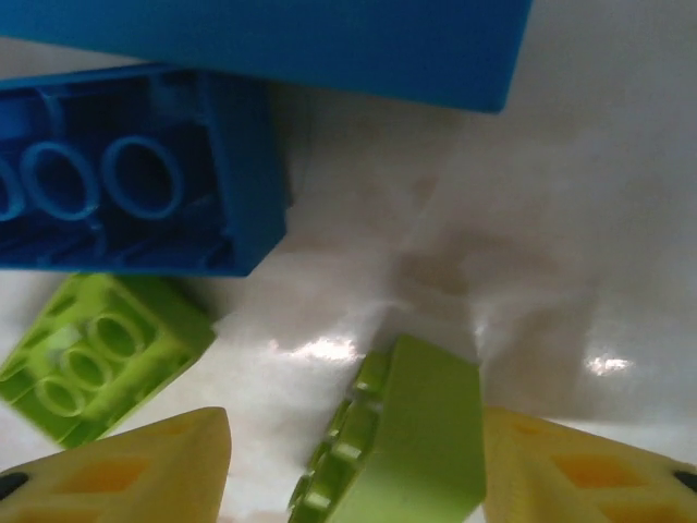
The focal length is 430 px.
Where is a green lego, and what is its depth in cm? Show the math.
Location: (112, 338)
Opposite edges: (45, 307), (150, 396)
Size in the image = sqrt((150 - 45)^2 + (396 - 307)^2) = 138 px
True size ≈ 3.0 cm
Depth = focal length * true size / size in the image = 430 * 3.0 / 138 = 9.3 cm
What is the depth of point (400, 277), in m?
0.087
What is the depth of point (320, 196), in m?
0.083
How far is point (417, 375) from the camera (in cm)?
8.4
